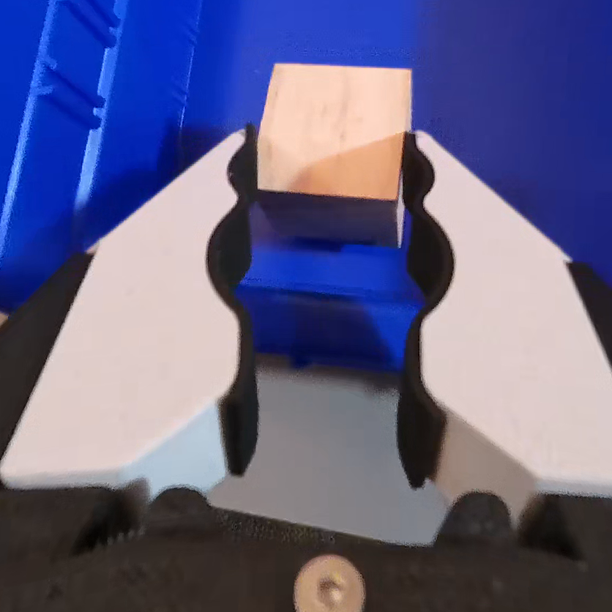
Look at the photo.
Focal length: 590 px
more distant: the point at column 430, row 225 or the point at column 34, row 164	The point at column 34, row 164
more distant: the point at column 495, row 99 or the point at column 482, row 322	The point at column 495, row 99
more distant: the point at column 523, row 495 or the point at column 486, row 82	The point at column 486, row 82
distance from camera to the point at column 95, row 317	8.5 centimeters
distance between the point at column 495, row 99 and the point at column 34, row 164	14.6 centimeters
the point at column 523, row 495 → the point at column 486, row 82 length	16.3 centimeters
